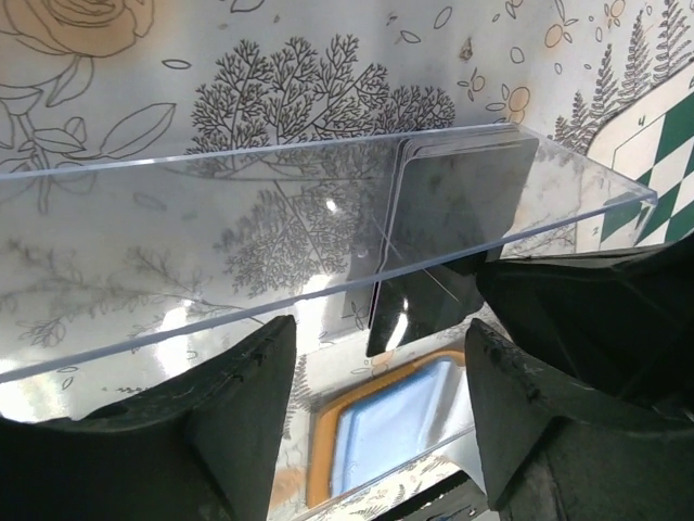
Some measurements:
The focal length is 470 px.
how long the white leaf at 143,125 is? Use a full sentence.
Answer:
End to end, the white leaf at 143,125 spans about 20mm.
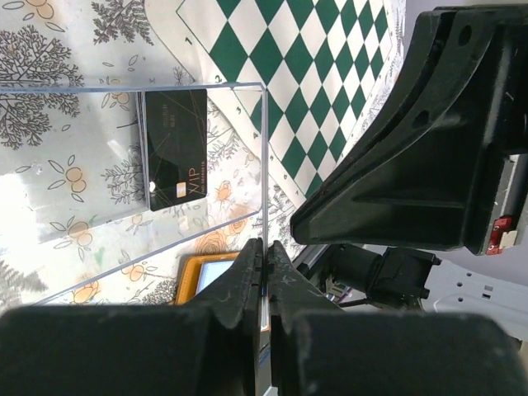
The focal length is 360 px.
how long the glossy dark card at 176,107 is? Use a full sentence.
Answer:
End to end, the glossy dark card at 176,107 spans about 81mm.
